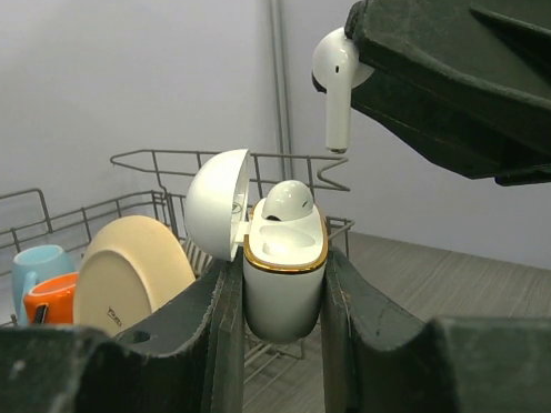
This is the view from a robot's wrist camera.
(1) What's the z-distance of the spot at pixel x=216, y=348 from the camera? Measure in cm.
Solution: 7.6 centimeters.
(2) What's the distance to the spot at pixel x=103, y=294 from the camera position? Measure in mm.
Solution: 420 millimeters.
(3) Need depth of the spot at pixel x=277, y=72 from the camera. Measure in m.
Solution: 1.006 meters.
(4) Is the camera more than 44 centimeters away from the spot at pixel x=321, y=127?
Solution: Yes.
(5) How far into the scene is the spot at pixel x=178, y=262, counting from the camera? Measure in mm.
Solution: 376 millimeters.
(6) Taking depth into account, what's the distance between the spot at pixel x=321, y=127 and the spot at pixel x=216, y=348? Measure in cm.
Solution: 92.8 centimeters.
